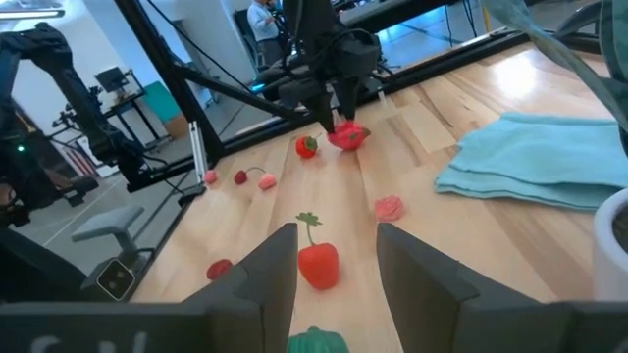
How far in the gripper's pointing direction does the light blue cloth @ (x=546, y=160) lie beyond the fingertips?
The light blue cloth @ (x=546, y=160) is 20.3 centimetres ahead.

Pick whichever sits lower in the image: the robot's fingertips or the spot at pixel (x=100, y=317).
In the image, the spot at pixel (x=100, y=317) appears lower than the robot's fingertips.

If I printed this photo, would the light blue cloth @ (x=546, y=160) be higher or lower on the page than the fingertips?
In the photo, the light blue cloth @ (x=546, y=160) appears higher than the fingertips.

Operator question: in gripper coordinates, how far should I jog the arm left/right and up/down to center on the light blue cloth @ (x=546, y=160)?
To center the light blue cloth @ (x=546, y=160) on the tool axis, the gripper moves 22.2 centimetres right and 3.7 centimetres down.

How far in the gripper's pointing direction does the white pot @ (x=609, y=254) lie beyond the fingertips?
The white pot is 3.4 centimetres ahead.

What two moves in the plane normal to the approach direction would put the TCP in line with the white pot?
You'd go 13.3 centimetres right and 3.2 centimetres down.

